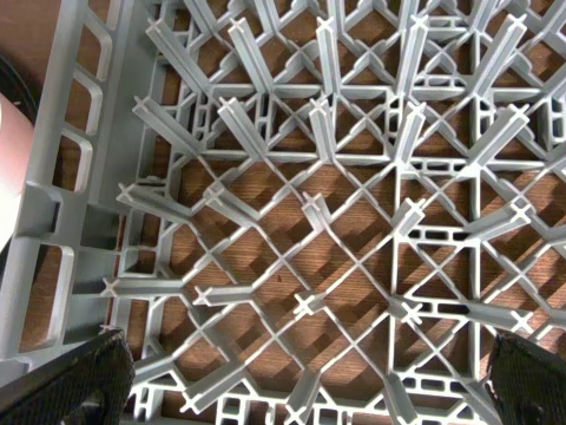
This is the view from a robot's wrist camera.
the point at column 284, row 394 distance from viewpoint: 266mm
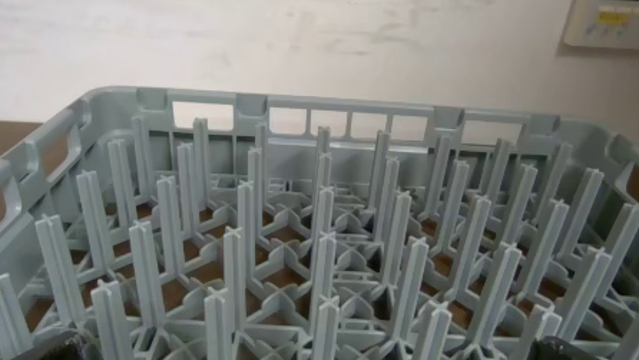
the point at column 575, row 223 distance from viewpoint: 394mm
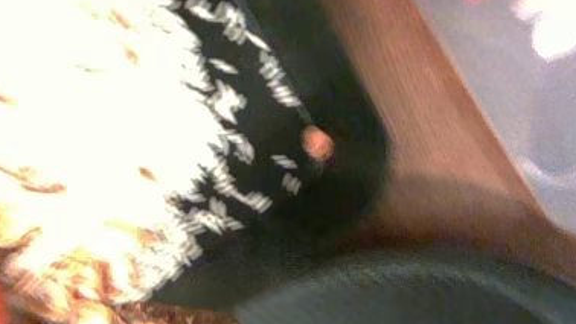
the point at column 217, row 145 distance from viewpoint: 198mm
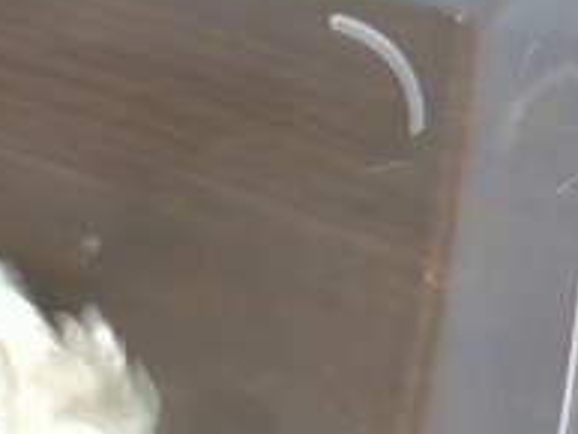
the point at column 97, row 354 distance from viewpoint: 241mm
